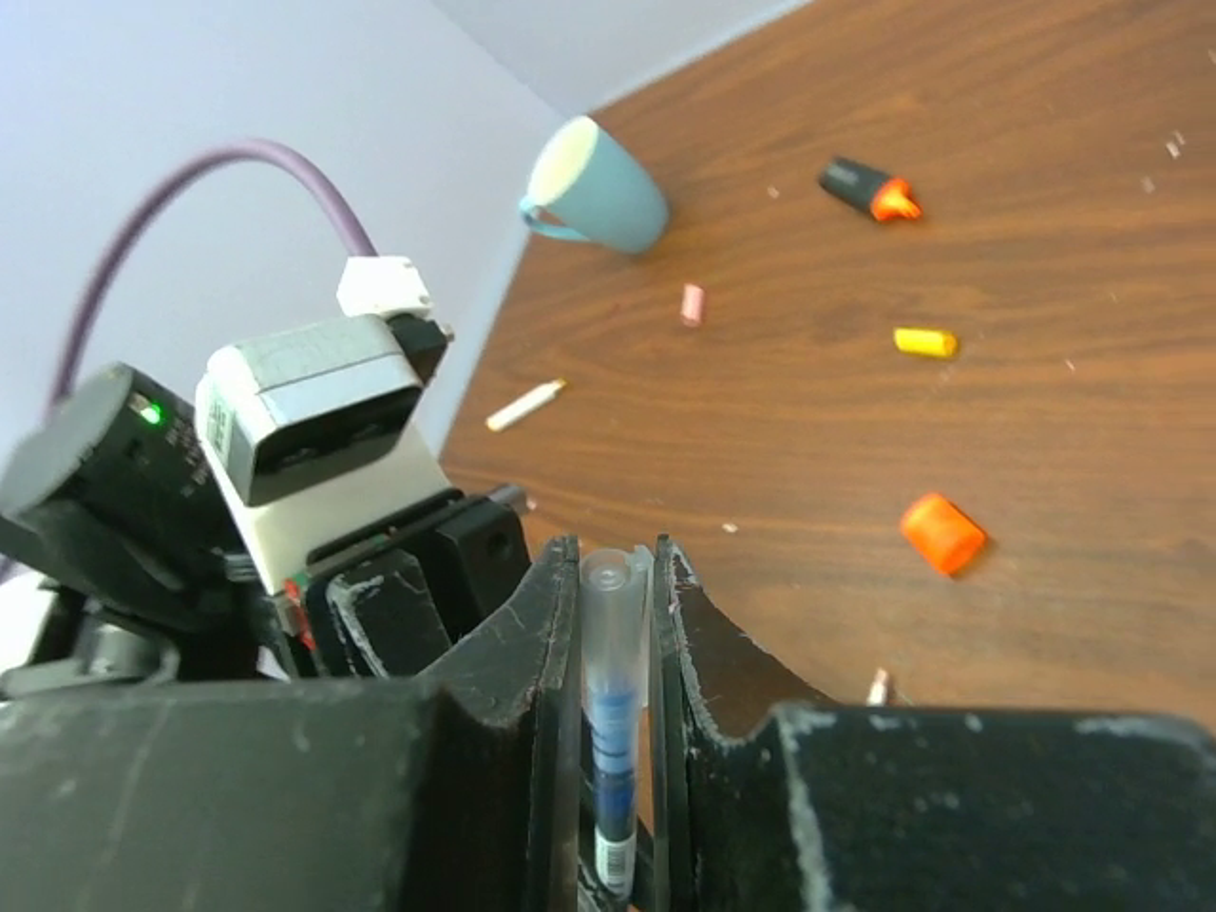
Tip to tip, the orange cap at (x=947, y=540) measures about 4 centimeters.
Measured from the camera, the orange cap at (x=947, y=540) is 35 centimeters away.
